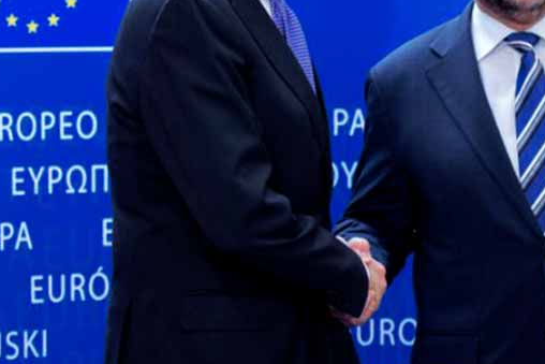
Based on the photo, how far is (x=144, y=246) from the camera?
7.46 ft

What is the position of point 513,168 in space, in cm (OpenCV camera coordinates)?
(41, -2, 243)

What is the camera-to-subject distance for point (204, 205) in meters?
2.17

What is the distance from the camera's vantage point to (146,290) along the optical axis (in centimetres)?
228

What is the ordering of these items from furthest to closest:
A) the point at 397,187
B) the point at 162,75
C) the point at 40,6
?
the point at 40,6 → the point at 397,187 → the point at 162,75

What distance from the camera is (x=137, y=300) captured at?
2287 millimetres

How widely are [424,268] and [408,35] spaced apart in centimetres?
96

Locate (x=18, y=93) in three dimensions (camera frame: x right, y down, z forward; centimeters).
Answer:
(-56, -20, 319)

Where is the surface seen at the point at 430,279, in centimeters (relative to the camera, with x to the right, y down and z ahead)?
(28, 17, 252)

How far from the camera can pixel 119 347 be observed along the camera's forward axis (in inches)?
90.9

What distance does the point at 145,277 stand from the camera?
2277 millimetres

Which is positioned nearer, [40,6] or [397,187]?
[397,187]

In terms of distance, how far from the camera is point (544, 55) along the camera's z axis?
2516 mm

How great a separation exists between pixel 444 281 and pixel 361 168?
0.29 metres

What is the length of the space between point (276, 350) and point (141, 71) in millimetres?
493

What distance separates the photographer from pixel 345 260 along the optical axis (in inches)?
89.0

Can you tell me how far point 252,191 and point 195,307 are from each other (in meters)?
0.23

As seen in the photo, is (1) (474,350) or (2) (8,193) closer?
(1) (474,350)

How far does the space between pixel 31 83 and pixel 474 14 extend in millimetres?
1086

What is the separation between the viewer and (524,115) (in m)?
2.48

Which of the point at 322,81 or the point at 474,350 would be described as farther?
the point at 322,81

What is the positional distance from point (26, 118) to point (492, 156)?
121cm

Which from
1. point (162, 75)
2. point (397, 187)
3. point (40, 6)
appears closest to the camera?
point (162, 75)
